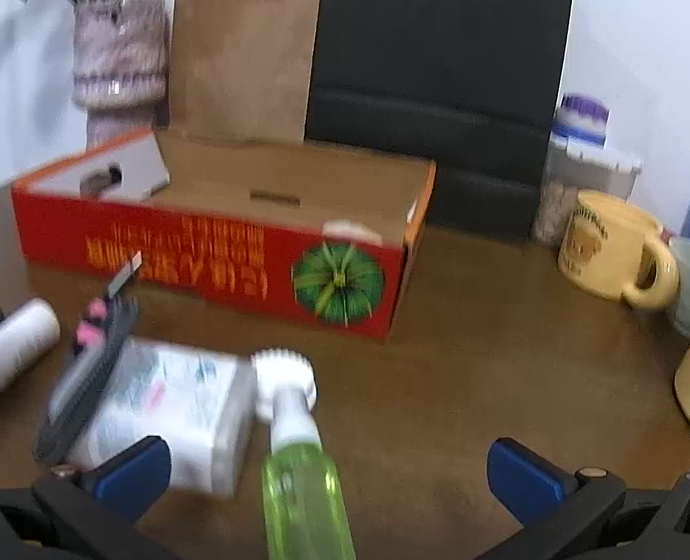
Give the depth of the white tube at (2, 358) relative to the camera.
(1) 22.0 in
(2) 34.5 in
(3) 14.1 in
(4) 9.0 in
4
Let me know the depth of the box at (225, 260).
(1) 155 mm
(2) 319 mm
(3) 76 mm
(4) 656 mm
2
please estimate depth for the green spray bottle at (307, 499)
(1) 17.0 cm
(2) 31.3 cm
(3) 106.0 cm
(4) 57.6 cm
1
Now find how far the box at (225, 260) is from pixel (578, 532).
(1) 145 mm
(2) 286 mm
2
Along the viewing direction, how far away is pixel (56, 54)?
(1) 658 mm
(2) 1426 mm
1
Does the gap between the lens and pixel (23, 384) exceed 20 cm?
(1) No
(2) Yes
2
